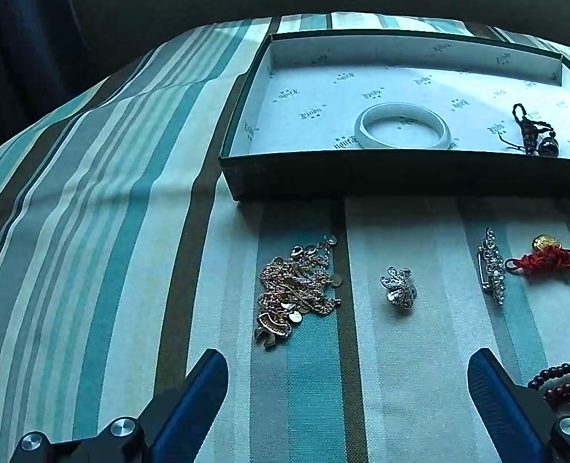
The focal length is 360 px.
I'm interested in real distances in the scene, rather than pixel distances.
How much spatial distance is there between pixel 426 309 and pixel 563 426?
104mm

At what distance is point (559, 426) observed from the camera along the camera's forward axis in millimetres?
54

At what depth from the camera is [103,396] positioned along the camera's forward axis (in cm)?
15.3

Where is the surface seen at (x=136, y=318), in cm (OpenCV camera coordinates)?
(-8.3, 4.5, 17.9)

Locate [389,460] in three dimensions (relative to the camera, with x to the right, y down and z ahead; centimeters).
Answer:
(3.9, 9.2, 11.8)

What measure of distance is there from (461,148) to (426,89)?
0.089 meters

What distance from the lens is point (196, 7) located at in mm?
706

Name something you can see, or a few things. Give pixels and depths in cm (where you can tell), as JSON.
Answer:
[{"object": "white bangle", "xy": [402, 126]}, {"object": "silver flower brooch", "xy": [397, 288], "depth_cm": 15.8}, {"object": "green box", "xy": [441, 174], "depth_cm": 18.9}, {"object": "dark knotted charm", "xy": [534, 130], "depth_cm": 22.3}, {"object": "crystal pin", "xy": [492, 265], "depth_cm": 15.7}]

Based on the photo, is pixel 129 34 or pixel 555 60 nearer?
pixel 555 60

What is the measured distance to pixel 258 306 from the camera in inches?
6.73

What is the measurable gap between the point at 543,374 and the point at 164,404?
0.503 ft

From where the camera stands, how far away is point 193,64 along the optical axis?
43.1cm

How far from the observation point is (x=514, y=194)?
0.194m

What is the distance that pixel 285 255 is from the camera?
19.1cm

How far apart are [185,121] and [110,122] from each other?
102 millimetres

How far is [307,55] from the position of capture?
337 mm

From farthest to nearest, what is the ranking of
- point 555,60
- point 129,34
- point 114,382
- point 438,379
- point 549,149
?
point 129,34 → point 555,60 → point 549,149 → point 114,382 → point 438,379

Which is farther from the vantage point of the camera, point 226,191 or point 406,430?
point 226,191
